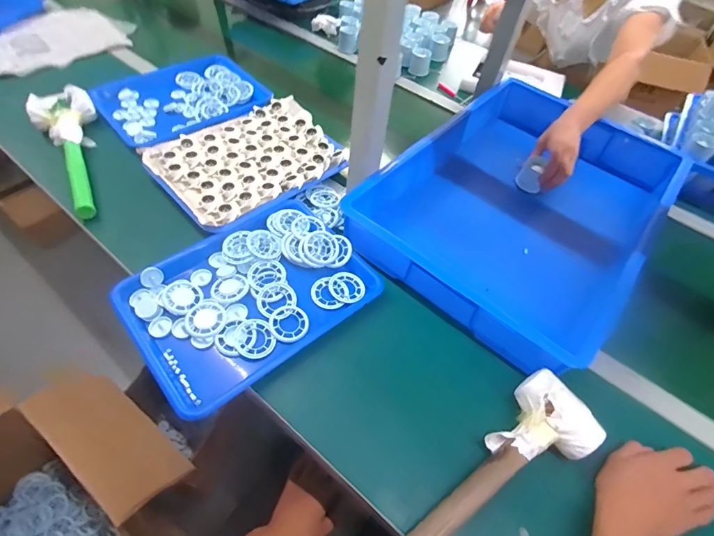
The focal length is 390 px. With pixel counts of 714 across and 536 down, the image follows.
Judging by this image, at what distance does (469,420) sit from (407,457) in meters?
0.097

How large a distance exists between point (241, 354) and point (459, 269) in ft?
1.279

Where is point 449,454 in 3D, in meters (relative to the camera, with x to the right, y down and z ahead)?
(0.121, 0.243, 0.516)

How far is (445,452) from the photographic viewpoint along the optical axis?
51.8 cm

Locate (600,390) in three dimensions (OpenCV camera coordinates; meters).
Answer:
(0.555, 0.278, 0.897)

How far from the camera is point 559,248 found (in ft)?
2.340

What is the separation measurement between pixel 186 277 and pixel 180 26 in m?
2.175

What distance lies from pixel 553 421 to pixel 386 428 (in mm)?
213

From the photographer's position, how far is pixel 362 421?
0.554m

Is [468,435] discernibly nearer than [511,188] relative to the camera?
Yes

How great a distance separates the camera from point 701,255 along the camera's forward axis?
1.458 meters

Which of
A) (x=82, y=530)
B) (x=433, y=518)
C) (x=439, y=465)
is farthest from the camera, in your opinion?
(x=82, y=530)

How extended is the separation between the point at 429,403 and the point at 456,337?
106 millimetres

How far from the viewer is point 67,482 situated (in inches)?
38.28

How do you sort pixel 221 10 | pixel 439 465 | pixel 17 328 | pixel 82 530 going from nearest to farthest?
pixel 439 465, pixel 82 530, pixel 221 10, pixel 17 328

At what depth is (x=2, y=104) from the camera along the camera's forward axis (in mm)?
1198

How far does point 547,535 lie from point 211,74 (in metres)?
1.098

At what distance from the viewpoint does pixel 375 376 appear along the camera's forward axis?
576 mm

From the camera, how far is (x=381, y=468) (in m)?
0.522

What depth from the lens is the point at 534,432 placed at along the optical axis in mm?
478

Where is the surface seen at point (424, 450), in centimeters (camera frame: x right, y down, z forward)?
(9.0, 24.4, 52.7)

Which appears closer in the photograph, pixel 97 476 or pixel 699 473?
pixel 699 473

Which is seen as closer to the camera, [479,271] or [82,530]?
[479,271]
